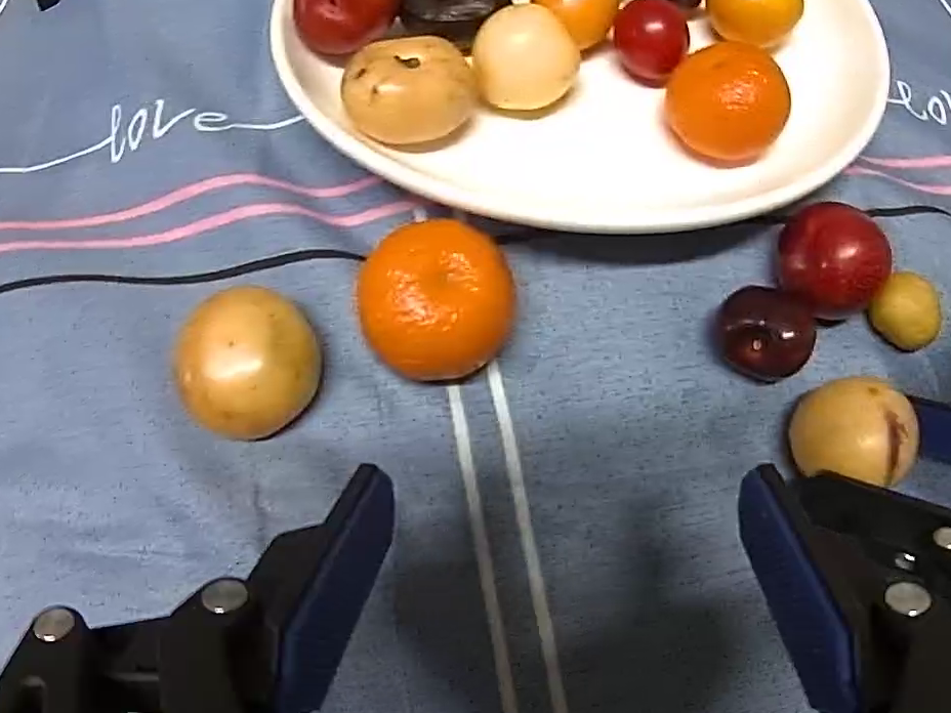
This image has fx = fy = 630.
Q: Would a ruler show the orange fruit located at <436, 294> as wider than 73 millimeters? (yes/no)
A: no
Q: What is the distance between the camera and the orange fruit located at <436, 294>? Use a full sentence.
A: From the look of it, the orange fruit located at <436, 294> is 164 millimeters from the camera.
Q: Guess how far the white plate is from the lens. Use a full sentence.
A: The camera sees the white plate at a depth of 218 millimeters.
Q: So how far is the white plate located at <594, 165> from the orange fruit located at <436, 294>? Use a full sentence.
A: The vector from the white plate located at <594, 165> to the orange fruit located at <436, 294> has a length of 84 millimeters.
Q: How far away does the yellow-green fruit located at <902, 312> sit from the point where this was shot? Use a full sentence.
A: The camera is separated from the yellow-green fruit located at <902, 312> by 190 millimeters.
